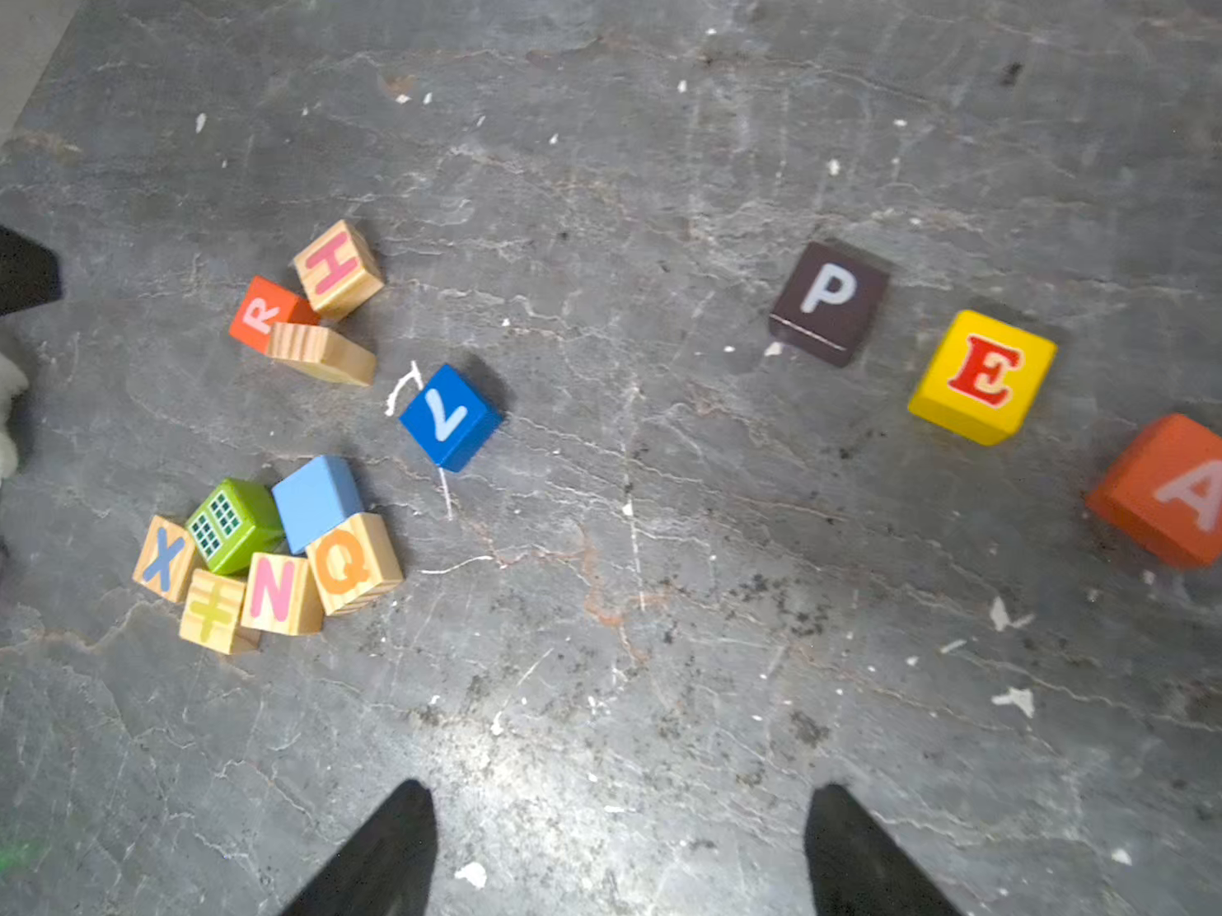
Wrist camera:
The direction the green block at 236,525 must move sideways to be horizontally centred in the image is right.
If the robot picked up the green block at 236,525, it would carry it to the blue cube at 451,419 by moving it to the right in the frame.
